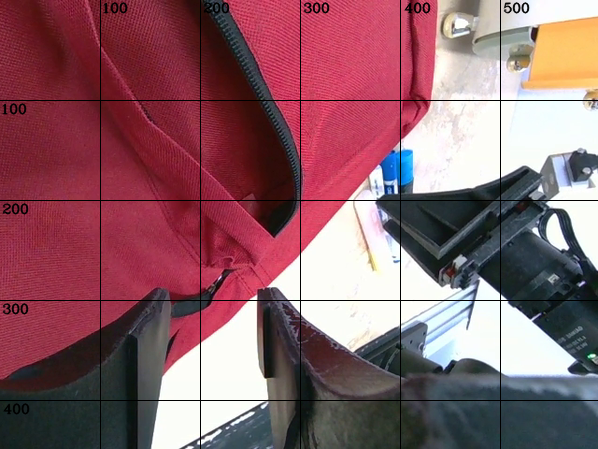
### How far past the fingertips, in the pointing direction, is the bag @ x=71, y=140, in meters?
0.07 m

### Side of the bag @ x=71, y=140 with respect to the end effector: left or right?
Left

